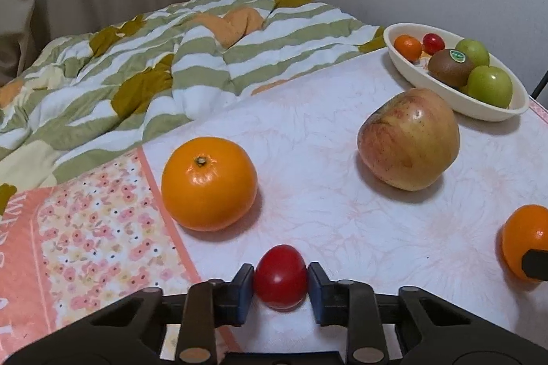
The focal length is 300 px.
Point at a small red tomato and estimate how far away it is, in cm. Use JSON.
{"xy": [281, 276], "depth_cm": 14.2}
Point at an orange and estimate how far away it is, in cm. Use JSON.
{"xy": [209, 184], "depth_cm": 15.5}
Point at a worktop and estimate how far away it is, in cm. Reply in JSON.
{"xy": [321, 205], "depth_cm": 19.6}
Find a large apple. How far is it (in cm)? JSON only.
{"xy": [409, 138], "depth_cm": 15.8}
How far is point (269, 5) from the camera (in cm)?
82.3
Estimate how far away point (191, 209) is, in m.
0.16
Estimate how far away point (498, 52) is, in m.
0.60
